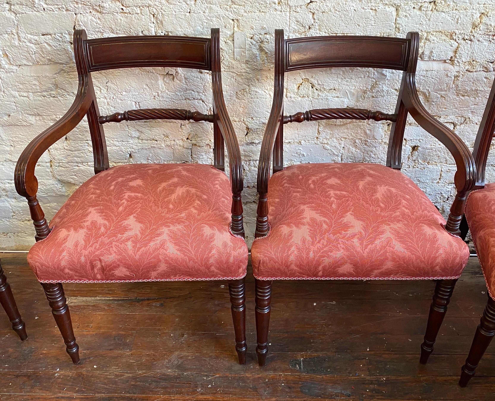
<question>distance camera the mahogany dining chair at pixel <355, 193>
Answer in m.</question>
<answer>1.64</answer>
<question>From this vantage point, how far off is the spot at <288, 134>? Answer in m.</question>
<answer>2.01</answer>
<question>From this vantage point, how far off is the brick at pixel <46, 22>? Answer in m.</question>
<answer>1.82</answer>
<question>If I'm looking through this camera, how far away is the dining chair at pixel <141, 194>? Answer in m.</question>
<answer>1.65</answer>
<question>What is the depth value of the spot at <286, 13>? Answer in m.</question>
<answer>1.82</answer>
<question>How far back from the lens is the spot at <402, 18>? Answer in m.</question>
<answer>1.81</answer>
